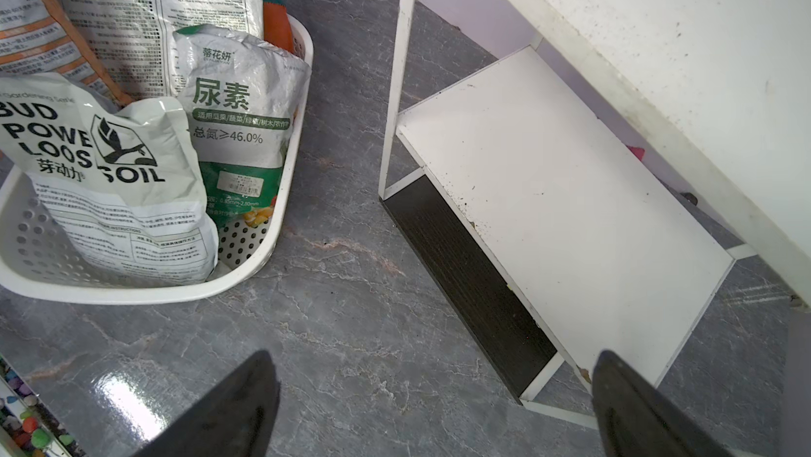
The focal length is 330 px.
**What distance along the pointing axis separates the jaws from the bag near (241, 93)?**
239 millimetres

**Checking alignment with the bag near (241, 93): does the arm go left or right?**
Left

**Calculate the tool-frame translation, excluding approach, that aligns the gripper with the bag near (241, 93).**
Left 176 millimetres / up 23 millimetres

